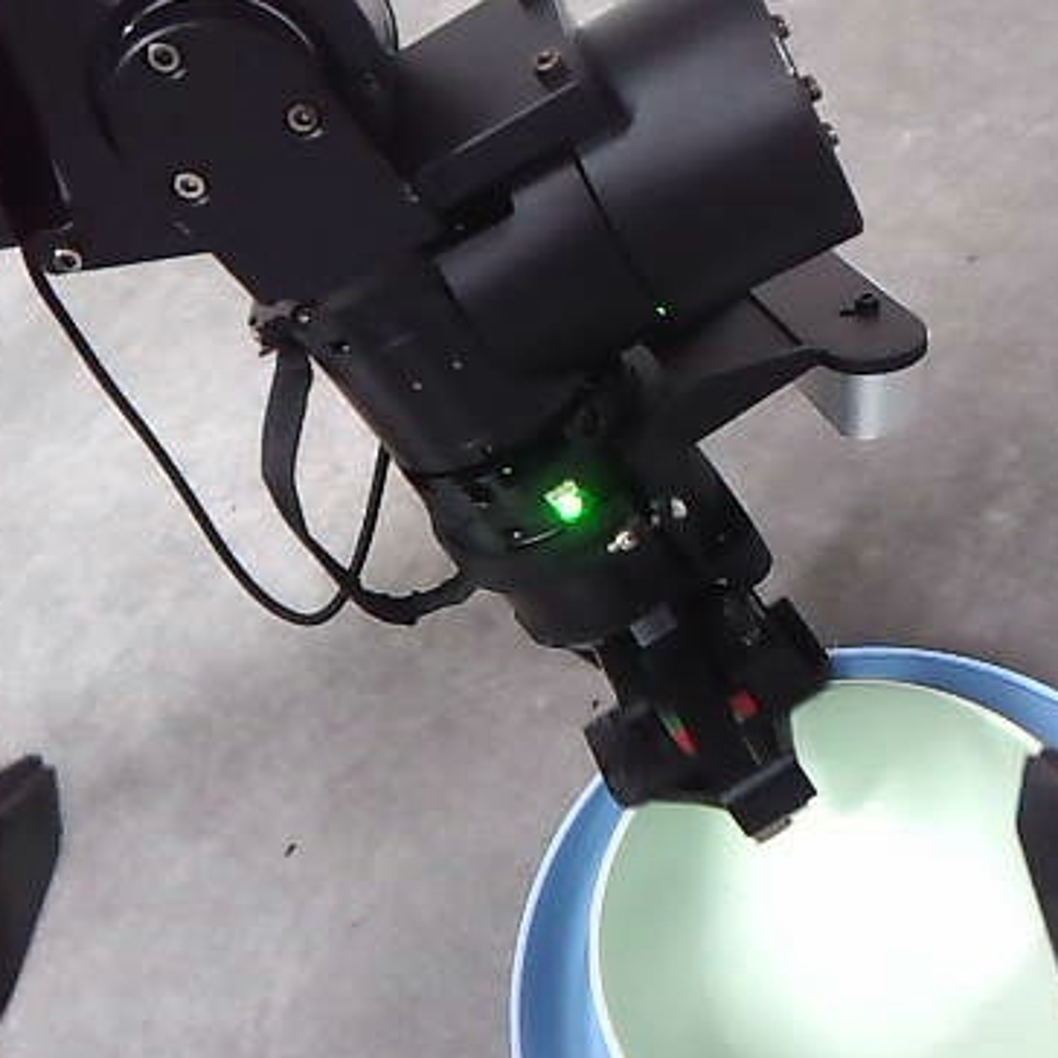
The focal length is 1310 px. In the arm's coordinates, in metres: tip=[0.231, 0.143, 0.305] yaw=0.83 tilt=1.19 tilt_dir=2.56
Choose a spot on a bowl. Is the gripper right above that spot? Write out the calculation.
Bowl: at (832, 978)
Going straight down, the gripper lands: below the picture
Gap right in the picture ≈ -0.015 m
Gap up in the picture ≈ 0.095 m
Picture right, in the arm's axes = (cos(yaw), sin(yaw)) = (cos(0.83), sin(0.83)) = (0.675, 0.738)
Picture up, in the arm's axes = (-sin(yaw), cos(yaw)) = (-0.738, 0.675)
Move = gap right × picture right + gap up × picture up = -0.015 × (0.675, 0.738) + 0.095 × (-0.738, 0.675) = (-0.080, 0.053) m
Target = tip + move = (0.231, 0.143) + (-0.080, 0.053) = (0.151, 0.196) m
Distance to move = √((-0.080)² + 0.053²) = 0.096 m
Lined up (within 0.02 m)? 0.096 ≥ 0.02, so no
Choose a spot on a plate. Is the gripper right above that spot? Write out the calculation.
Plate: at (562, 949)
Going straight down, the gripper lands: below the picture
Gap right in the picture ≈ -0.093 m
Gap up in the picture ≈ 0.113 m
Picture right, in the arm's axes = (cos(yaw), sin(yaw)) = (cos(0.83), sin(0.83)) = (0.675, 0.738)
Picture up, in the arm's axes = (-sin(yaw), cos(yaw)) = (-0.738, 0.675)
Move = gap right × picture right + gap up × picture up = -0.093 × (0.675, 0.738) + 0.113 × (-0.738, 0.675) = (-0.146, 0.008) m
Target = tip + move = (0.231, 0.143) + (-0.146, 0.008) = (0.085, 0.151) m
Distance to move = √((-0.146)² + 0.008²) = 0.146 m
Lined up (within 0.02 m)? 0.146 ≥ 0.02, so no
